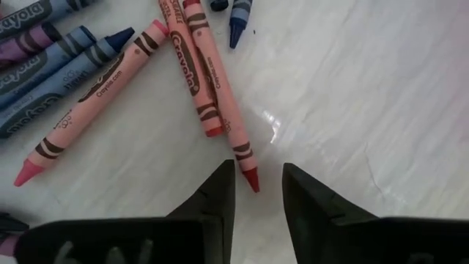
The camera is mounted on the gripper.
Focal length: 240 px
[INFO] the purple crayon located at (26, 45) depth estimate: 3.7 inches.
[INFO] in-plane offset from the gripper axis to the purple crayon located at (26, 45): 3.8 inches left, 2.2 inches up.
[INFO] lateral correction for the blue-grey crayon located at (64, 81): 3.2 inches left.
[INFO] jaw alignment to the blue crayon located at (30, 73): 3.7 inches left, 1.8 inches up.
[INFO] gripper line to the blue-grey crayon located at (64, 81), vertical (wrist cam): 1.6 inches up.
[INFO] the blue-grey crayon located at (64, 81) camera depth: 3.8 inches.
